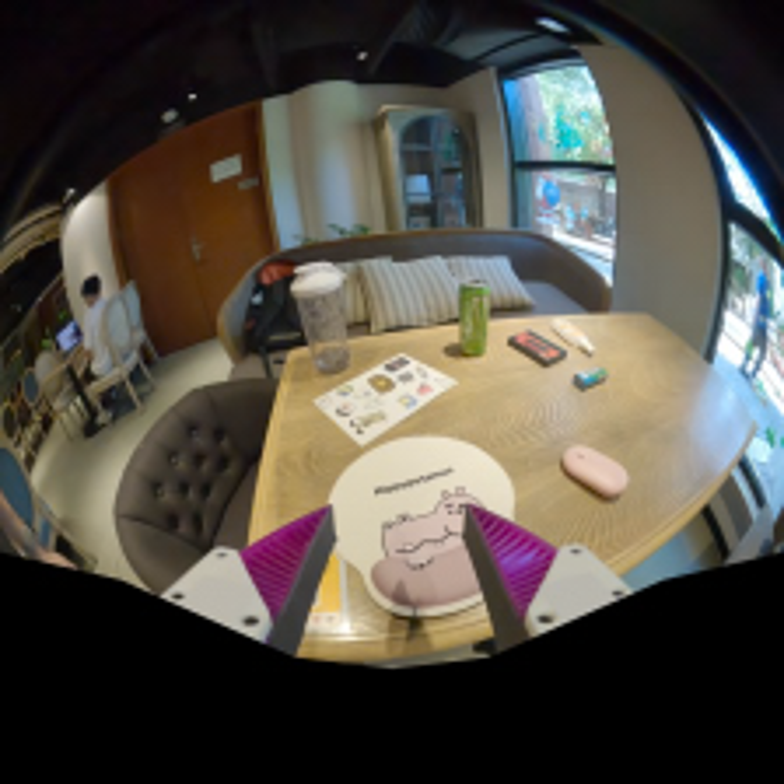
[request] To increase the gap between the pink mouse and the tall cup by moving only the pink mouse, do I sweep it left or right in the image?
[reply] right
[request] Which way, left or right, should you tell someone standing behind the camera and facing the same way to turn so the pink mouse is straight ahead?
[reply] right
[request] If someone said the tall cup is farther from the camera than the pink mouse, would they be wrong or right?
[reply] right
